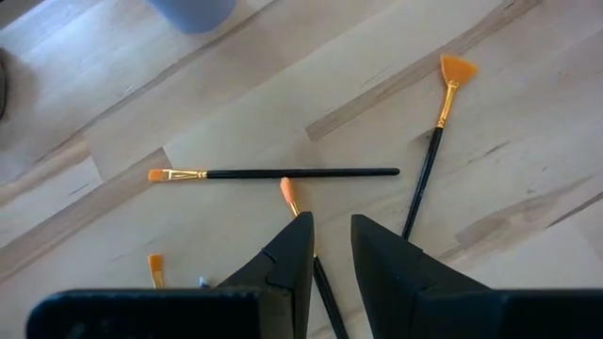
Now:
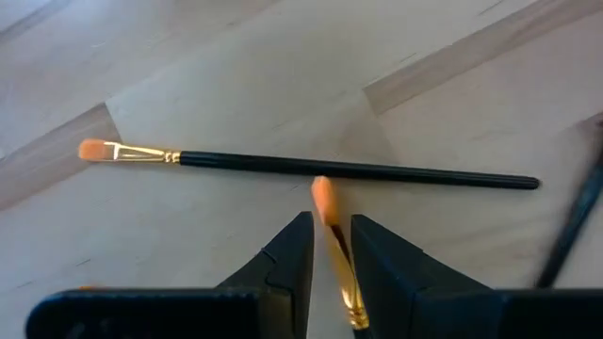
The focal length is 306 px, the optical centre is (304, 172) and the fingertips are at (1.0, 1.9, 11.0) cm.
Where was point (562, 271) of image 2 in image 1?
[415, 220]
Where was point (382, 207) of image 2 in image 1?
[319, 192]
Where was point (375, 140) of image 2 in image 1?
[312, 155]
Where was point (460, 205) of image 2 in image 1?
[360, 187]
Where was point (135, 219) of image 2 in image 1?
[182, 213]
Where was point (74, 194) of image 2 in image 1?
[146, 201]
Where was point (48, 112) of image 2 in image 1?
[129, 155]
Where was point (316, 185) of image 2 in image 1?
[282, 183]
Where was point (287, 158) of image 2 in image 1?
[267, 170]
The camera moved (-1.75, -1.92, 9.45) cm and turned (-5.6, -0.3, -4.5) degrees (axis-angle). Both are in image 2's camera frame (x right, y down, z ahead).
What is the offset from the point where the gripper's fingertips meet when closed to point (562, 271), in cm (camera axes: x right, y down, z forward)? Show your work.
Same point in image 1: (415, 220)
Lens distortion: small
With the camera's turn undone = (415, 220) rotated by (5.6, 0.3, 4.5) degrees = (413, 198)
Shift in x = 413 - 562 = -149 px
Pixels from centre = 413 - 304 = 109 px
Depth = (focal length * move right - pixels from centre * move ahead) / shift = (306 * (-1.75) - 109 * 9.45) / (-149) = (-535.5 - 1030.05) / (-149) = -1565.55 / (-149) = 10.5 cm
Right of the camera ≈ 9.0 cm
Down from the camera ≈ 3.5 cm
From the fingertips = (right, down, depth) - fingertips = (9.0, 3.5, 10.5) - (1.0, 1.9, 11.0) = (8.0, 1.6, -0.5) cm
Between the fingers? no
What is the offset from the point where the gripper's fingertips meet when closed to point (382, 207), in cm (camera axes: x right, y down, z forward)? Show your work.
Same point in image 1: (319, 192)
Lens distortion: small
With the camera's turn undone = (319, 192) rotated by (5.6, 0.3, 4.5) degrees = (320, 163)
Shift in x = 320 - 382 = -62 px
Pixels from centre = 320 - 304 = 16 px
Depth = (focal length * move right - pixels from centre * move ahead) / shift = (306 * (-1.75) - 16 * 9.45) / (-62) = (-535.5 - 151.2) / (-62) = -686.7 / (-62) = 11.1 cm
Right of the camera = (x - centre x) * depth / focal length = (382 - 304) * 11.1 / 306 = 2.8 cm
Down from the camera = (y - centre y) * depth / focal length = (207 - 172) * 11.1 / 306 = 1.3 cm
From the fingertips = (right, down, depth) - fingertips = (2.8, 1.3, 11.1) - (1.0, 1.9, 11.0) = (1.8, -0.6, 0.1) cm
Between the fingers? yes
